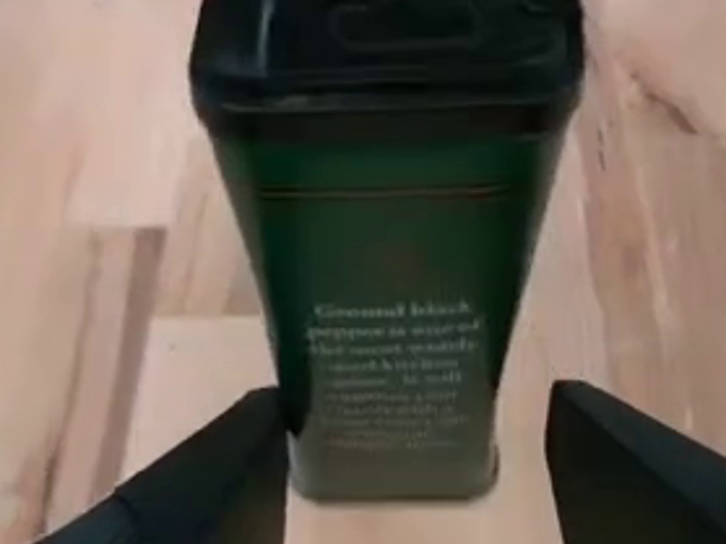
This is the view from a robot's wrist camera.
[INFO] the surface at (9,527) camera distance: 20.1 cm
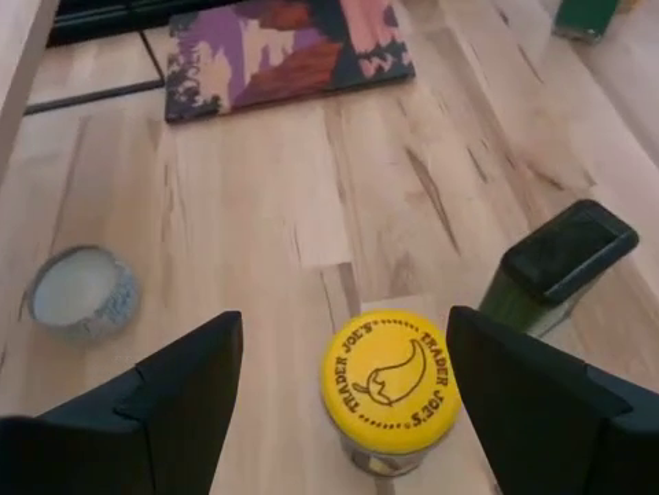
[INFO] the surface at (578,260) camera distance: 19.4 cm
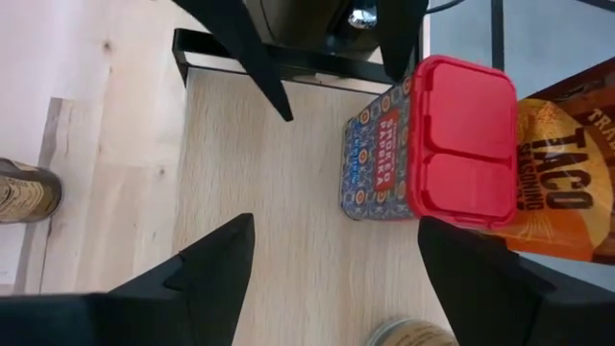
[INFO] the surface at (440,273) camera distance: 9.2 cm
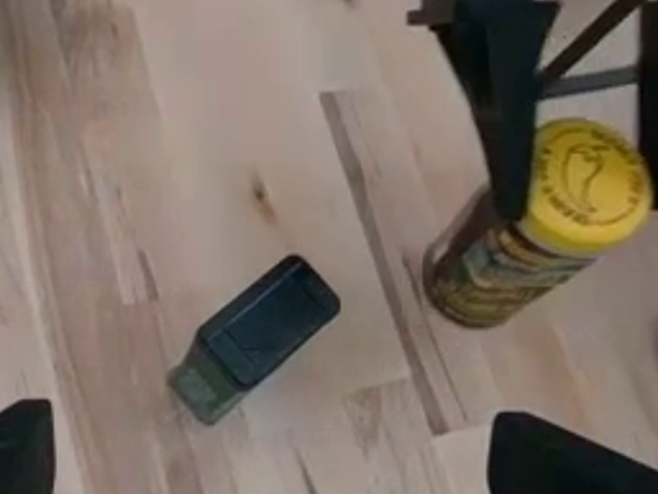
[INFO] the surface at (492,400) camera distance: 43.6 cm
